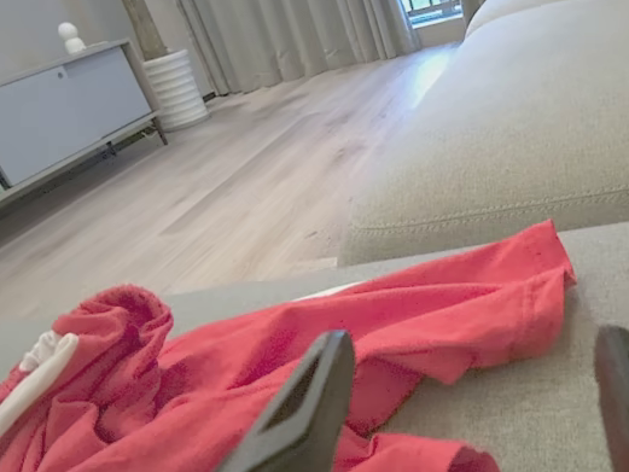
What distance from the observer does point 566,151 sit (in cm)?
52.7

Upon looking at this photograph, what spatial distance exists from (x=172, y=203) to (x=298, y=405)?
2.166 meters

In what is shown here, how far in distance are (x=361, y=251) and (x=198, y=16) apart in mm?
3690

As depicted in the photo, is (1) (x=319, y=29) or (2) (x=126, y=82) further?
(1) (x=319, y=29)

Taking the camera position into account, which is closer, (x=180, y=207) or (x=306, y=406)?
(x=306, y=406)

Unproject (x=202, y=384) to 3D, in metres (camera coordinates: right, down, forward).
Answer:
(-0.048, 0.065, 0.272)

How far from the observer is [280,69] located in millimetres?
3957

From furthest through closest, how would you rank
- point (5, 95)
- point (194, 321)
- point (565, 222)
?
point (5, 95) → point (565, 222) → point (194, 321)

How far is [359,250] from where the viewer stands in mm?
587

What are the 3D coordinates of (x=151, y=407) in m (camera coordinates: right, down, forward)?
(-0.065, 0.070, 0.259)

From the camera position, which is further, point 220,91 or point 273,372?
point 220,91

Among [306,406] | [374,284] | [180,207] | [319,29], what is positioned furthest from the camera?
[319,29]

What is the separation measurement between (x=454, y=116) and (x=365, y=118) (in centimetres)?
176.4

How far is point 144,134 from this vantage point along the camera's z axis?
135.86 inches

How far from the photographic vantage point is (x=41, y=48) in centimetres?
307.5

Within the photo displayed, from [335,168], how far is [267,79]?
2.201 m

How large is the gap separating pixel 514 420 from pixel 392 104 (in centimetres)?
242.6

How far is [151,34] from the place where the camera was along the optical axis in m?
3.423

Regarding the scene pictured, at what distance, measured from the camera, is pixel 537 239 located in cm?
29.4

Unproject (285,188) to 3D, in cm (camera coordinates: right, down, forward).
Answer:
(-8.1, -14.2, 193.2)

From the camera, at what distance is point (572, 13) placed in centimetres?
109.4

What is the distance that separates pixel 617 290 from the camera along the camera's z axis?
26.8 cm

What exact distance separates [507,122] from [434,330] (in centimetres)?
45.0
